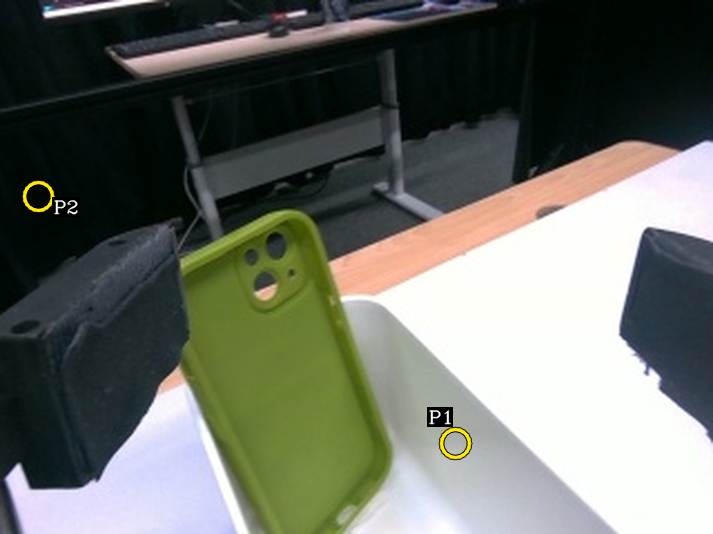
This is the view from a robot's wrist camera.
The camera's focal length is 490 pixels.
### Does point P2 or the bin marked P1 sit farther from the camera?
point P2

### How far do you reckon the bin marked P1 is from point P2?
1.93 m

